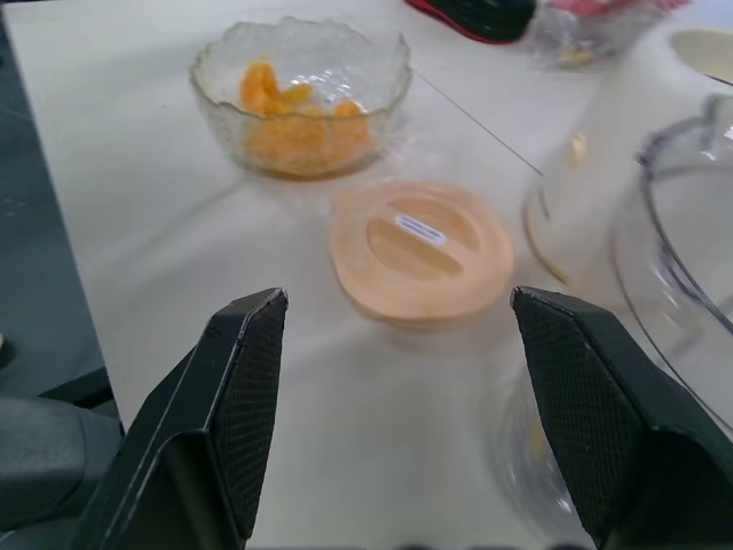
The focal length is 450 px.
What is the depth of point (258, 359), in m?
0.08
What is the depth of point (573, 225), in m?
0.30
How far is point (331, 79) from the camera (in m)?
0.43
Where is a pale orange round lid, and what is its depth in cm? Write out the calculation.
Pixel: (420, 251)
Edges: (331, 253), (512, 253)
Span in pixels = 512 - 331 = 181 px
True span: about 12.4 cm
Distance from the camera = focal length * true span / span in pixels = 450 * 12.4 / 181 = 30.8 cm
